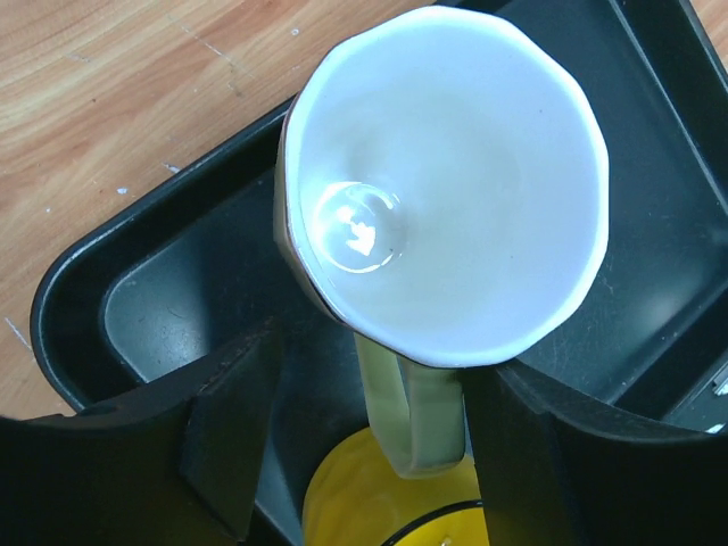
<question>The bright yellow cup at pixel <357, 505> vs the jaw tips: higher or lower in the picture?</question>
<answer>Lower.</answer>
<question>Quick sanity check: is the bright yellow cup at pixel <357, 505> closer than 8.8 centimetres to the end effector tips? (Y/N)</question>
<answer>Y.</answer>
